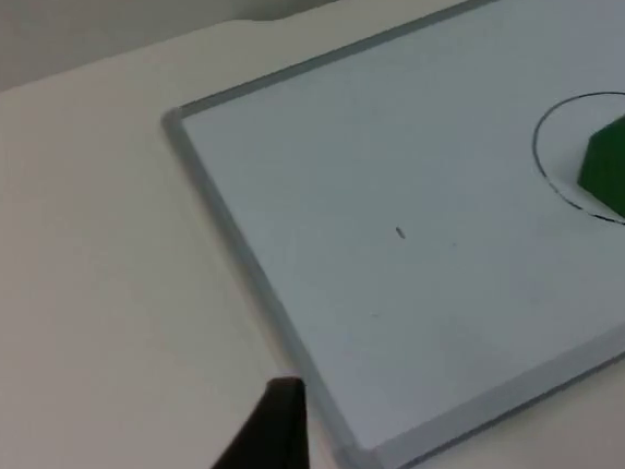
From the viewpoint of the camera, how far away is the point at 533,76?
2.005ft

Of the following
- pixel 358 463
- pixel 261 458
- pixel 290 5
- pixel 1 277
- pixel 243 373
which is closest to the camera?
pixel 261 458

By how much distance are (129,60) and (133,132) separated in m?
0.120

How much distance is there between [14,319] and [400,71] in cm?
39.7

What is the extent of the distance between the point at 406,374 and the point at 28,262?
0.303 meters

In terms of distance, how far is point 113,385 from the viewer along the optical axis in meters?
0.442

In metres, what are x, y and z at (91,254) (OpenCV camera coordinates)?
(-0.171, 0.016, 0.523)

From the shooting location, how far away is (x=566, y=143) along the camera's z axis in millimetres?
549

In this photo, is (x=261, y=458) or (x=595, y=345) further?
(x=595, y=345)

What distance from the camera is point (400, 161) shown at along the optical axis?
55.6cm

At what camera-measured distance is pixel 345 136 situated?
584 millimetres

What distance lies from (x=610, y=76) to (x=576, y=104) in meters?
0.051

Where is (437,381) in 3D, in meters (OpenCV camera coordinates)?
(0.079, 0.092, 0.420)

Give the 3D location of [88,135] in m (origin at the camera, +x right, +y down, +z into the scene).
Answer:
(-0.205, -0.091, 0.621)

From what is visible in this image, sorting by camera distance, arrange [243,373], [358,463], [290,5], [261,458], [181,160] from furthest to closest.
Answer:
1. [290,5]
2. [181,160]
3. [243,373]
4. [358,463]
5. [261,458]

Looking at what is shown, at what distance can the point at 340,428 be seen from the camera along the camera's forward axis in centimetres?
40.6

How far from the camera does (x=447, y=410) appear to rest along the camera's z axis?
40.7 cm

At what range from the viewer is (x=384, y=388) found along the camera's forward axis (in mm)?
420

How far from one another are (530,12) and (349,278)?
378 millimetres

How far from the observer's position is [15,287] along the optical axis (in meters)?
0.508

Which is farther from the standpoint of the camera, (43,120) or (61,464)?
(43,120)

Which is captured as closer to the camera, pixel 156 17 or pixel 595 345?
pixel 595 345

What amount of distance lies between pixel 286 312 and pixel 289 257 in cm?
4.9
